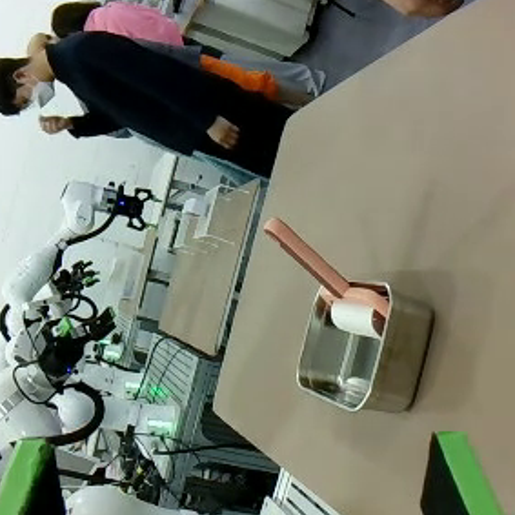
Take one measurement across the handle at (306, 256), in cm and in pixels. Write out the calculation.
Physical size ≈ 10.6 cm
Opposite edges: (268, 222), (345, 292)
Size in pixels = √((345 - 268)² + (292 - 222)²) = 104 px
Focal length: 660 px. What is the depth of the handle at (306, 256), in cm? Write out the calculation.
Distance = focal length · physical size / size in pixels = 660 · 10.6 / 104 = 67.3 cm
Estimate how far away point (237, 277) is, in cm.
204.8
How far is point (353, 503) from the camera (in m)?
0.66
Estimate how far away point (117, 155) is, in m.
4.08
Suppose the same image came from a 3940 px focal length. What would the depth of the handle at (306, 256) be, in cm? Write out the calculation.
Distance = focal length · physical size / size in pixels = 3940 · 10.6 / 104 = 401.6 cm
